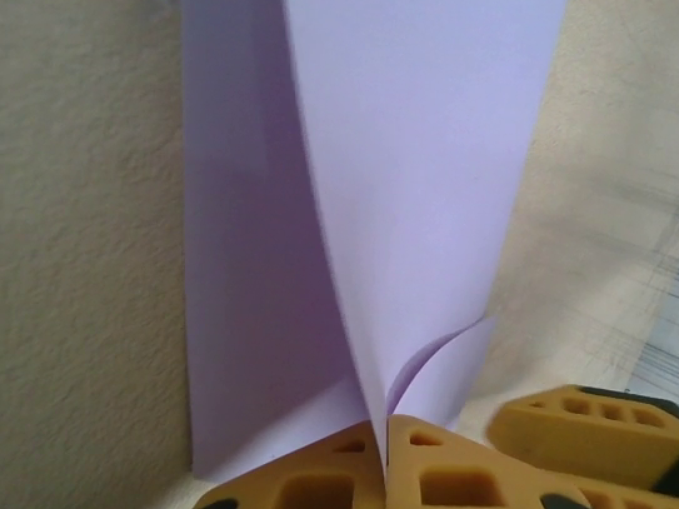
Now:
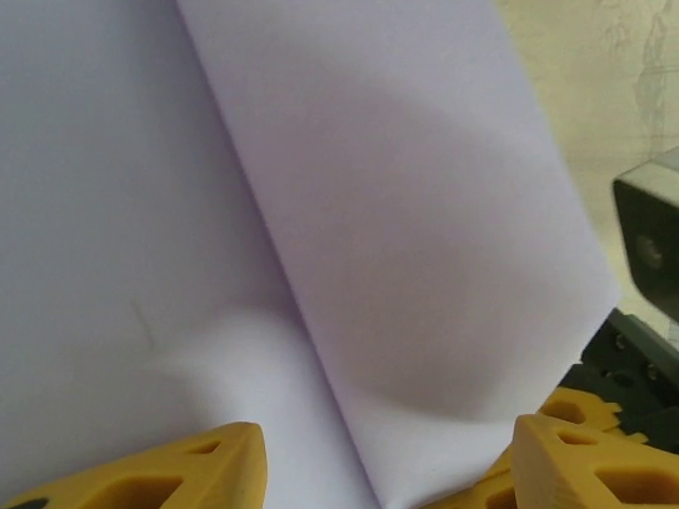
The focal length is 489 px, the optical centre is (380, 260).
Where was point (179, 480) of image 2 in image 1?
on the gripper
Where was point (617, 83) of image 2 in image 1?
out of view
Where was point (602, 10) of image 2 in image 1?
out of view
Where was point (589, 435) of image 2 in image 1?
on the gripper
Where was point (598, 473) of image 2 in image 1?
on the gripper
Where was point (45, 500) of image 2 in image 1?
on the gripper
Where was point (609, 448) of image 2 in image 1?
on the gripper
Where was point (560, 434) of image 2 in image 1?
on the gripper
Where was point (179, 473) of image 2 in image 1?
on the gripper
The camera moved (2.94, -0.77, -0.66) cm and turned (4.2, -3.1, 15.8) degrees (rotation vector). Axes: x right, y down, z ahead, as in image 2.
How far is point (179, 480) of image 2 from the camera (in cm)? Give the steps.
In image 1: it moves with the camera, so can't triangulate
Estimated depth ≈ 7.0 cm
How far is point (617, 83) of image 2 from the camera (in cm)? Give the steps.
In image 1: out of view, so can't triangulate
Estimated depth ≈ 28.8 cm
